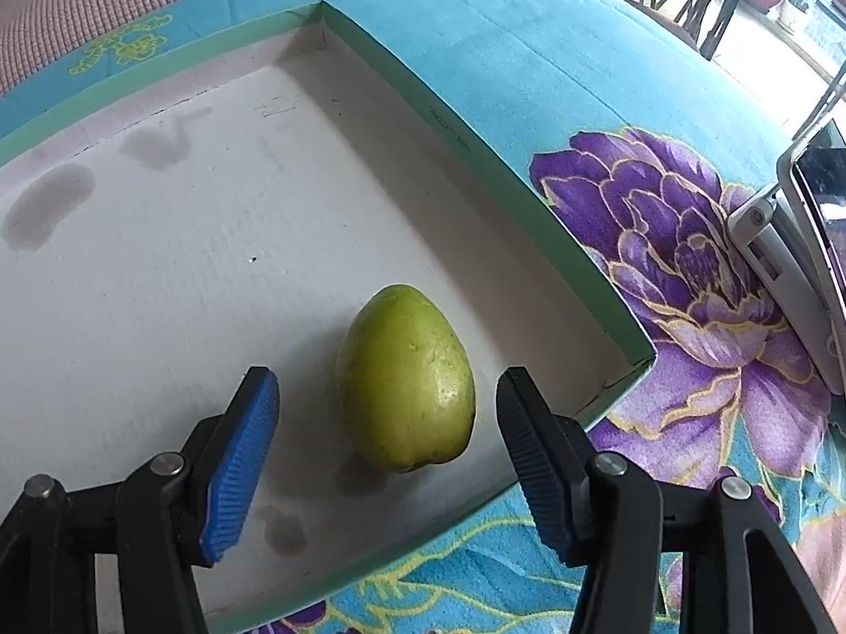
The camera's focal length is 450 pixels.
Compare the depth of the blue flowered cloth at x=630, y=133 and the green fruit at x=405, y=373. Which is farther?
The blue flowered cloth is farther.
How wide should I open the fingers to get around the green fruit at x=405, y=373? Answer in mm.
35 mm, roughly.
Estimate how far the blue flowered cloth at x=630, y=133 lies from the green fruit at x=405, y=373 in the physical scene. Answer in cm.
Roughly 17.5 cm.
